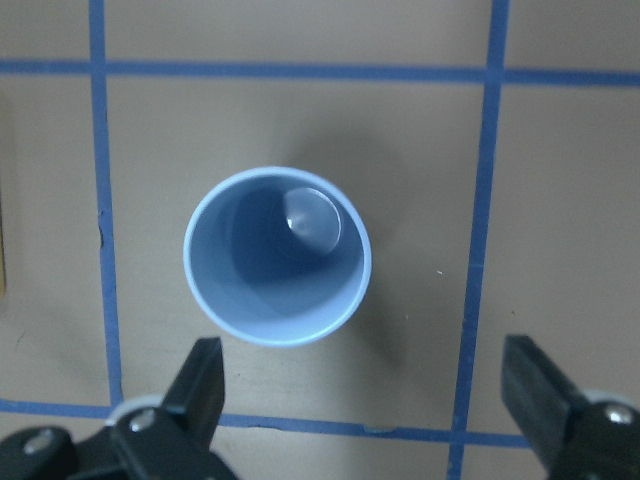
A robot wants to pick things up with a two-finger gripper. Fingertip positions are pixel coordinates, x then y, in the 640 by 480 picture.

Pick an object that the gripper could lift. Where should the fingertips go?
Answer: [[208, 187], [359, 308]]

